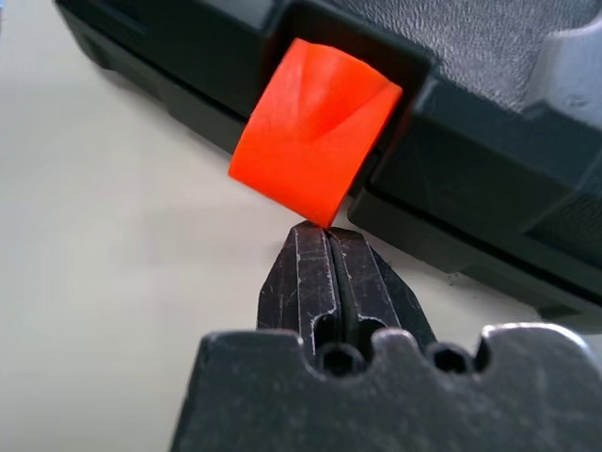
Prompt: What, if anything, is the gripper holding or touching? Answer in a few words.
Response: The edge of the orange latch, it seems.

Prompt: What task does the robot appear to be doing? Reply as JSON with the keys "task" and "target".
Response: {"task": "opening or closing a latch", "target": "orange latch on a black case"}

Prompt: Judging by the image, how wide do you think the orange latch at 315,132 is?
Response: About 2.7 centimeters.

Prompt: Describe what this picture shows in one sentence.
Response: A dark robot gripper reaches towards a bright orange latch on the side of a black plastic case lying on a pale surface.

